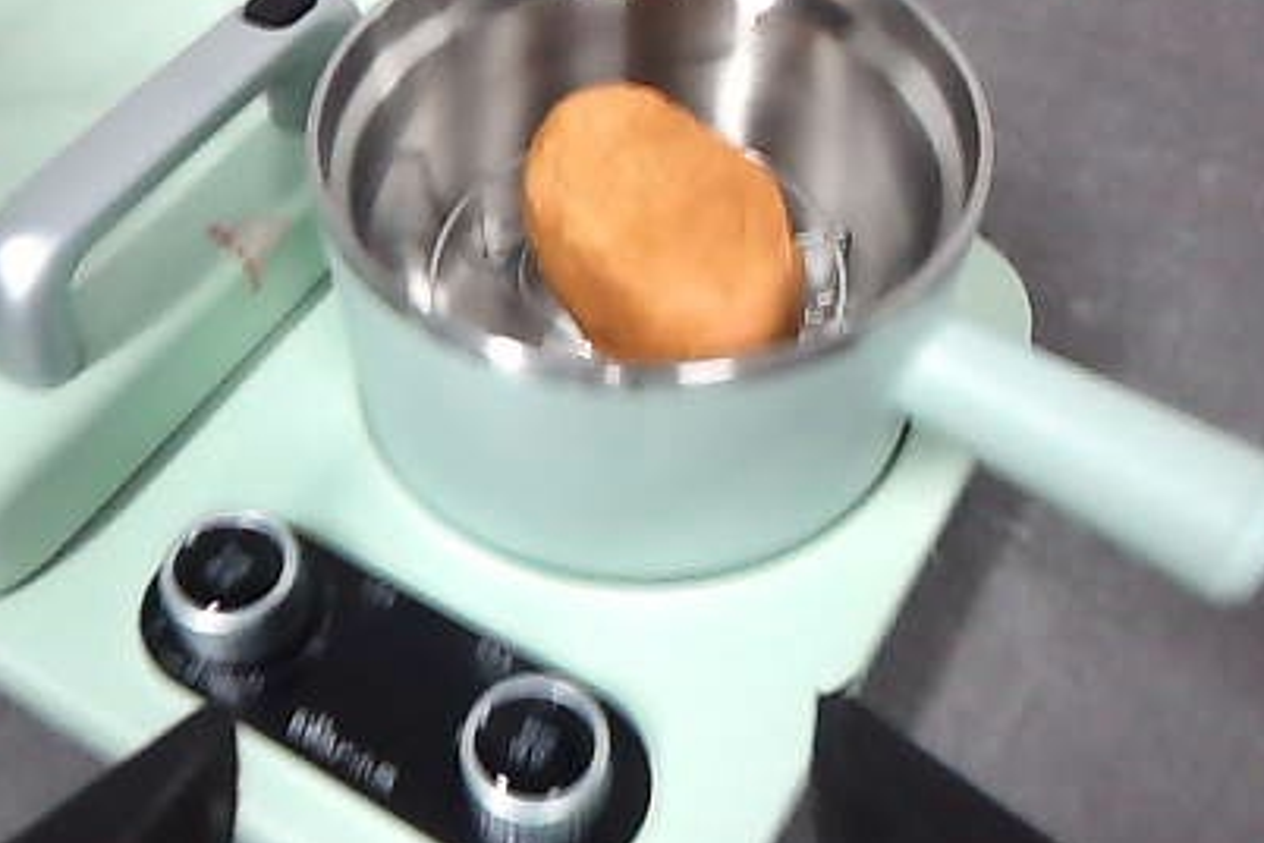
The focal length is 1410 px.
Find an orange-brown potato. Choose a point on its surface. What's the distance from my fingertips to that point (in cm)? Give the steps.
Where the fingertips would meet: at (530, 744), depth ≈ 12.3 cm
Orange-brown potato: at (658, 228), depth ≈ 31.6 cm
Ahead = object depth − fingertip depth = 31.6 − 12.3 = 19.3 cm
Right of the fingertips ≈ 3.0 cm
Down from the fingertips ≈ -6.9 cm
Total distance = √(ahead² + right² + down²) = √(19.3² + 3.0² + (-6.9)²) = 20.7 cm
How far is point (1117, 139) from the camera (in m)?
0.524
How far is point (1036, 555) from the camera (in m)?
0.418
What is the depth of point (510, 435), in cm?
31.2
